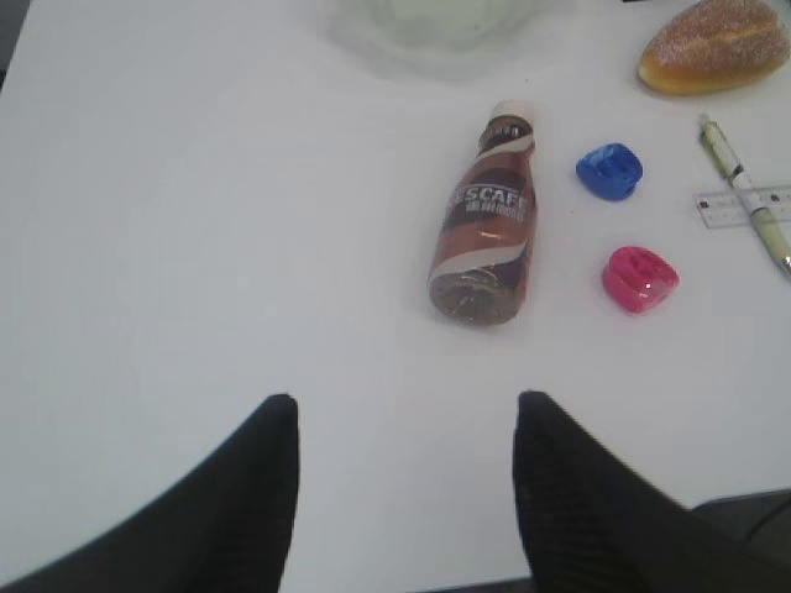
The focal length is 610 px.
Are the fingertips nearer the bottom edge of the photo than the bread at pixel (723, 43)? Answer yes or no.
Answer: yes
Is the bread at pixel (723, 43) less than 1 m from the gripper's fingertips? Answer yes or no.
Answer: yes
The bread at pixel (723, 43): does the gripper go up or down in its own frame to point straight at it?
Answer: up
